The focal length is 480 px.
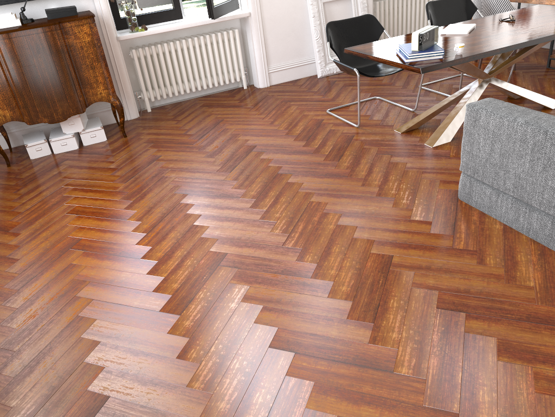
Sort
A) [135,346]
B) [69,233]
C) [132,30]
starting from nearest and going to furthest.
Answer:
1. [135,346]
2. [69,233]
3. [132,30]

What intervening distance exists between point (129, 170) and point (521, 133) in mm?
3125

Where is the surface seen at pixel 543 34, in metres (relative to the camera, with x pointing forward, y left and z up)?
(3.68, -2.04, 1.41)

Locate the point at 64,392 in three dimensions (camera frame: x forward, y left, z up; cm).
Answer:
(216, 96, -78)

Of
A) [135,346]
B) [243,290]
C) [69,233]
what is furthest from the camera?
[69,233]

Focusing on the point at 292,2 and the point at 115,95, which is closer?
the point at 115,95

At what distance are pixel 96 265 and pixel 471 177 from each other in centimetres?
243

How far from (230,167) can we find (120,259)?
54.4 inches

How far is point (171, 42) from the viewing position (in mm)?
5558

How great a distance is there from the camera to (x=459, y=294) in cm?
241

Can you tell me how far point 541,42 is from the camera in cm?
360

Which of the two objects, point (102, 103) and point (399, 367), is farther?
point (102, 103)

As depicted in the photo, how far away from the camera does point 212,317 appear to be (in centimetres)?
247

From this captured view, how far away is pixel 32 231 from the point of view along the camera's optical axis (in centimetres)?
351

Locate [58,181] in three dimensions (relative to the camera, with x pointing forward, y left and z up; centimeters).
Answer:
(426, 194, 33)

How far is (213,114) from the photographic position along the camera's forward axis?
17.7 ft

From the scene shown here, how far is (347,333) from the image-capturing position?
89.2 inches

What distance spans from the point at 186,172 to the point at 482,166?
2339 mm

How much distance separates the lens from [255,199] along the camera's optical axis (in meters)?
3.53

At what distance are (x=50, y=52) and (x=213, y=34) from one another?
77.8 inches

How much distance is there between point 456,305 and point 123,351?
1634 mm

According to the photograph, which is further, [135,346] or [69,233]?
[69,233]

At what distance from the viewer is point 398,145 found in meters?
4.07
